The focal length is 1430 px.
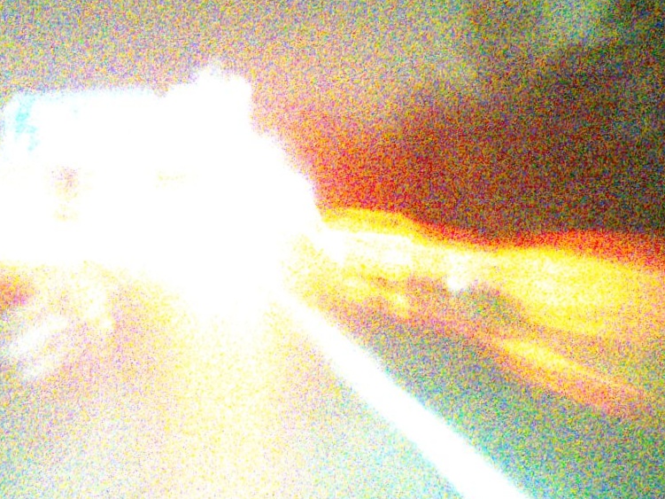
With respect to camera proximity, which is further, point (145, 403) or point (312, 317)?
point (312, 317)

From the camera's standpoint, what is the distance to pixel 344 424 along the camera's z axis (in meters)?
10.7

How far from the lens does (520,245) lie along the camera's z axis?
3882 centimetres

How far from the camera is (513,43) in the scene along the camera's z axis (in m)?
37.6

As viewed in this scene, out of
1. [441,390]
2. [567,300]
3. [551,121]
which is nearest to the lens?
[441,390]

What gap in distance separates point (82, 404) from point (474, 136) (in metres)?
27.7

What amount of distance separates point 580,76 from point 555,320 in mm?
17691

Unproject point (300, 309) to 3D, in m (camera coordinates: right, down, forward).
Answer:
(-0.56, 1.00, 24.87)

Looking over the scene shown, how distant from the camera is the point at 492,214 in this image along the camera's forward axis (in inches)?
1489

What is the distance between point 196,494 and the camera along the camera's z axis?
815cm

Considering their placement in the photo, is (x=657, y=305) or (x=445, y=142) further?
(x=445, y=142)

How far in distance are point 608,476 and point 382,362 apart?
21.5ft

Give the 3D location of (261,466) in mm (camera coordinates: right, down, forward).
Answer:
(-443, 1293, 8975)

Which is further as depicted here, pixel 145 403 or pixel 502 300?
pixel 502 300

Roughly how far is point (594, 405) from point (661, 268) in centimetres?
723

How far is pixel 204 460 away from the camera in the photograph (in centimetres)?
915

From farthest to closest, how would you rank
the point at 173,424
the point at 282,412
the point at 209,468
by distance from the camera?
the point at 282,412 > the point at 173,424 > the point at 209,468

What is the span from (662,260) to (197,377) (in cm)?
763

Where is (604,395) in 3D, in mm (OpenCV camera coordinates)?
(2393, 1221, 12801)

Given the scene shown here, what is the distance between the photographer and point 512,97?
37.5 m

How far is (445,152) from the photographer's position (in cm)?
3907

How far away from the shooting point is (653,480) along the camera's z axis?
8739mm

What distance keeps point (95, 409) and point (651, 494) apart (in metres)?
4.69
